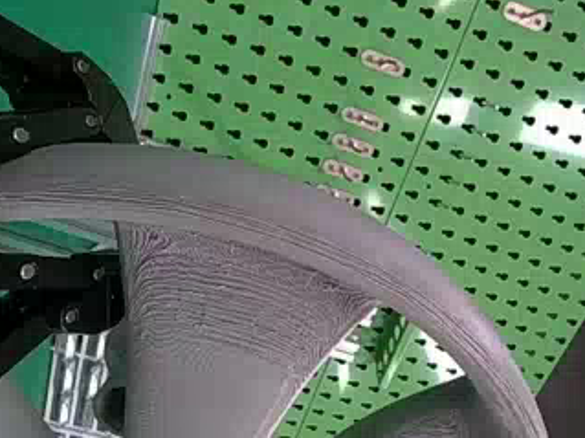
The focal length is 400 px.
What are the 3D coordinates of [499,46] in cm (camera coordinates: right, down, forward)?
(35.8, -29.8, 65.4)

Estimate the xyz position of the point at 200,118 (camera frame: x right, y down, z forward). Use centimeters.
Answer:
(-16.1, -17.9, 71.7)

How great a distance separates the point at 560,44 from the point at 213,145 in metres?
0.635

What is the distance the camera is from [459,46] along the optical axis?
658 millimetres

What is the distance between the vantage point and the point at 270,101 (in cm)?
70.3

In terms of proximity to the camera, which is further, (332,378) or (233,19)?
(332,378)

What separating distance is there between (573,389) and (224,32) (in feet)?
3.851

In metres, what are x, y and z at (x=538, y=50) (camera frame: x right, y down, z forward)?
(0.427, -0.293, 0.651)

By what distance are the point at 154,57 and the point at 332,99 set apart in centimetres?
30.9

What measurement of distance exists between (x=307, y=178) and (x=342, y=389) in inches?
19.34

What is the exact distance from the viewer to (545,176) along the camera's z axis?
28.30 inches

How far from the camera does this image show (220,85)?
69.8cm

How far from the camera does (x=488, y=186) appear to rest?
72.9 centimetres

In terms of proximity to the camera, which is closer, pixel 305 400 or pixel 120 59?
pixel 120 59

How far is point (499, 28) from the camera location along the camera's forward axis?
25.40 inches

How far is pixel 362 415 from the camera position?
90.6 cm

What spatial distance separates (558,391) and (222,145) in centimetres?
103.5

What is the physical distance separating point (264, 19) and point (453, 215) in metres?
0.497

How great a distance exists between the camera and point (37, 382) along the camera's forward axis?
2.274 ft

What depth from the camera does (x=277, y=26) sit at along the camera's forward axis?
0.665 metres

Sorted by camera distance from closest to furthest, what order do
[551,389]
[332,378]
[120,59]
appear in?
[120,59] → [332,378] → [551,389]

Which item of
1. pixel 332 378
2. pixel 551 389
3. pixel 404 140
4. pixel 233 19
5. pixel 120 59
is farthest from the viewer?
pixel 551 389

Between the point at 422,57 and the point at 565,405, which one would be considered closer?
the point at 422,57
